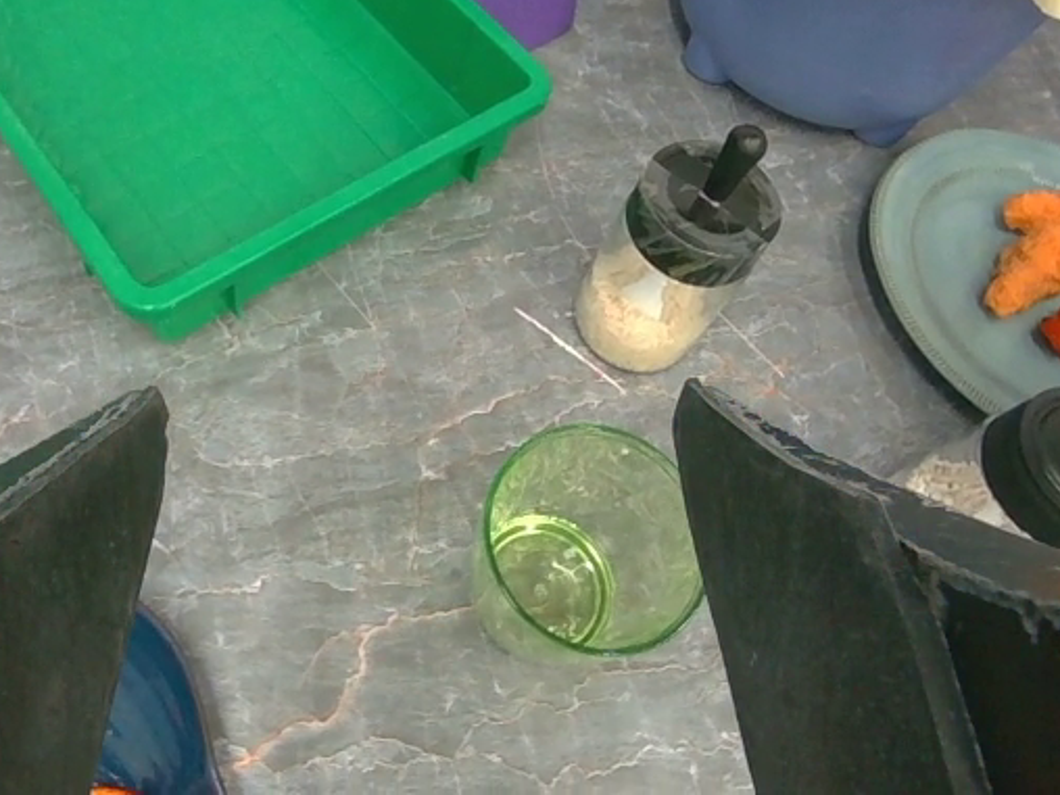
With x increasing rightward, is the step dx from the green tray at pixel (245, 80) to the image centre positive?
yes
To push the green tray at pixel (245, 80) off the nearer of the photo's left and right edges, which side of it do I poke, left or right?
right
